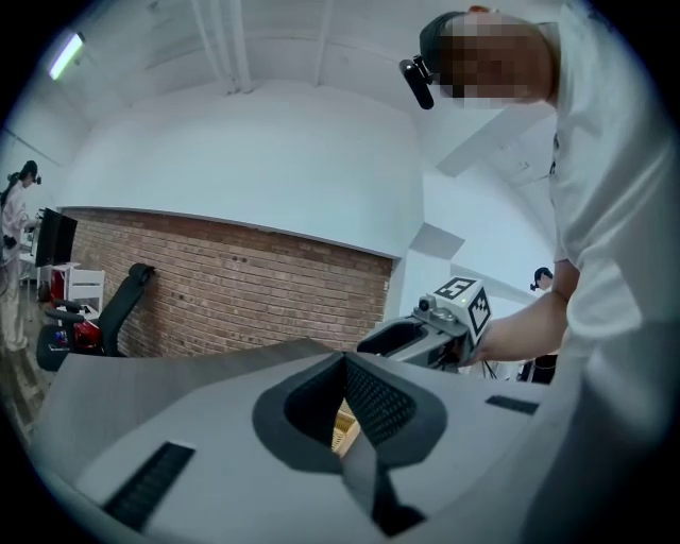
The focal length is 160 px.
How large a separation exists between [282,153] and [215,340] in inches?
54.54

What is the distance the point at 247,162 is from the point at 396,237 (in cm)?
116.4

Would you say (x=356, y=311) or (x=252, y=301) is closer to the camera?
(x=252, y=301)

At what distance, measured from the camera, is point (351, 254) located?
3.693 ft

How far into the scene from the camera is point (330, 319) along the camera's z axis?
1.079m

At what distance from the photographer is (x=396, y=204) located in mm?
1071

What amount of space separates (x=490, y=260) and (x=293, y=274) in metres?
1.864

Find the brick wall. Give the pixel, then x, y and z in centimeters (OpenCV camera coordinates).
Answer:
(244,287), at (-63.4, 9.2, 97.2)

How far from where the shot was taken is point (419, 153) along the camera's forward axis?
1136 mm

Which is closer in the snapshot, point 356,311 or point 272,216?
point 272,216

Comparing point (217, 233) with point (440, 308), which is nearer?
point (440, 308)

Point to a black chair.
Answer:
[105,312]

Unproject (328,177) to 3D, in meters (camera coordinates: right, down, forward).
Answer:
(-0.078, -0.643, 0.981)

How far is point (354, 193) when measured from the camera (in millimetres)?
1010

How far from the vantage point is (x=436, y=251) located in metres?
1.025

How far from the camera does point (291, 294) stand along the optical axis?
1.035 m

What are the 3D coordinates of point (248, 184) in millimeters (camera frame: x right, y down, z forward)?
(-597, -578, 875)

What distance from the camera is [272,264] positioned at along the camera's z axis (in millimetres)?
1017

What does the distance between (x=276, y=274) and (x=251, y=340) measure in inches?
19.16
